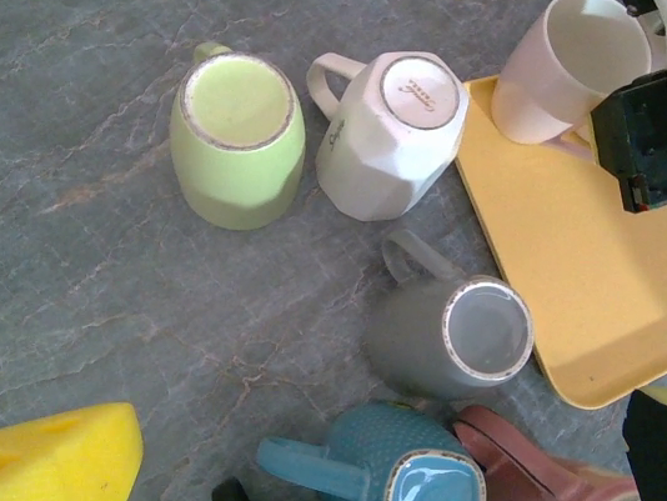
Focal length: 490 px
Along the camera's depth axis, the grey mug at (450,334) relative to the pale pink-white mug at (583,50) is closer.
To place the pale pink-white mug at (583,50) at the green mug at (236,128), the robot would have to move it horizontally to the left in the image.
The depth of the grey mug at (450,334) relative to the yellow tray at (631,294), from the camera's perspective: closer.
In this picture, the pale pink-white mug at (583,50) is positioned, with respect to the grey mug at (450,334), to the right.
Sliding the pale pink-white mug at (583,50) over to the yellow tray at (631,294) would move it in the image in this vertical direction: down.
